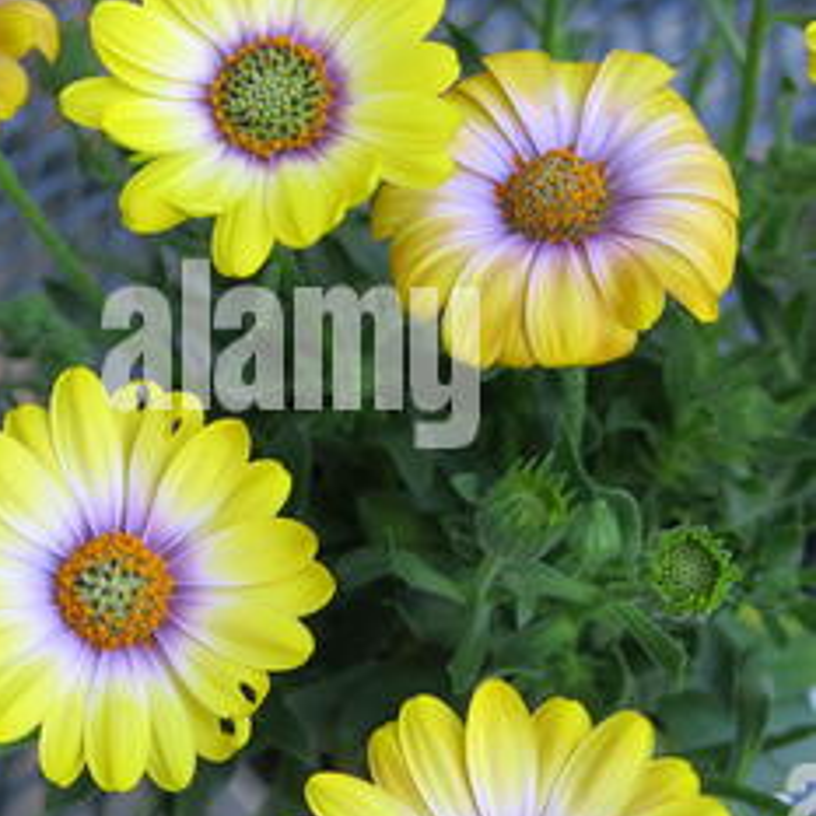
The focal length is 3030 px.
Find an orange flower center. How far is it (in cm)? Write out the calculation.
Position in the image: (113, 590)
Edge pixels: (54, 586), (173, 593)
Apparent size = √((173 - 54)² + (593 - 586)²) = 119 px
Physical size ≈ 1.5 cm
Depth = focal length × physical size / apparent size = 3030 × 1.5 / 119 = 38.2 cm
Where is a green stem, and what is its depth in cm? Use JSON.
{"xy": [754, 1], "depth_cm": 42.6}
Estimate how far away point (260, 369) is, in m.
0.432
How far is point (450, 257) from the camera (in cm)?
38.6
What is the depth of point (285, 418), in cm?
43.4
